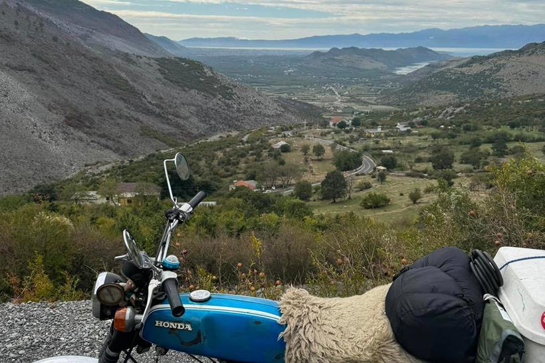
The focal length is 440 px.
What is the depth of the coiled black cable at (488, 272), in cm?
210.4
